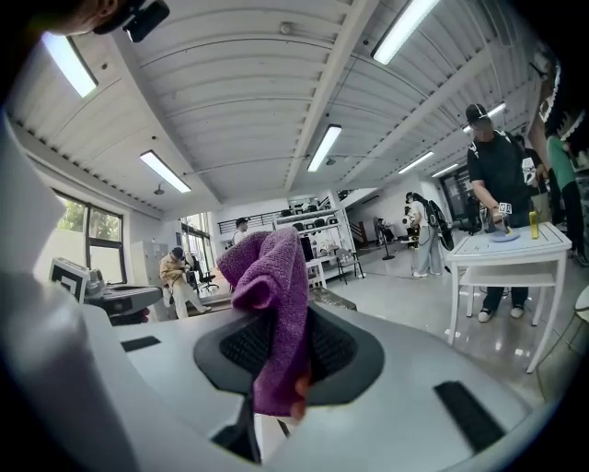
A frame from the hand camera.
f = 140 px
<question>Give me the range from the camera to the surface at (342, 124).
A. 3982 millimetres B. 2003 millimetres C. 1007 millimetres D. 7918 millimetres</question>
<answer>B</answer>
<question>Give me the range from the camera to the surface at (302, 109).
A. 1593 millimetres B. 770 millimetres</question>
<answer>A</answer>
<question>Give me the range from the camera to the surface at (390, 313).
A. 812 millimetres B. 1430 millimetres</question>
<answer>B</answer>
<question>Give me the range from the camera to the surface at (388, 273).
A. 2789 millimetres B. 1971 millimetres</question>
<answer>A</answer>
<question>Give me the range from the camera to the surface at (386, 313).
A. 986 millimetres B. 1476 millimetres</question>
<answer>B</answer>
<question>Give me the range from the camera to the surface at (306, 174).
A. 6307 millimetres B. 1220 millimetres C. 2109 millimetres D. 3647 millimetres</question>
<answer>D</answer>
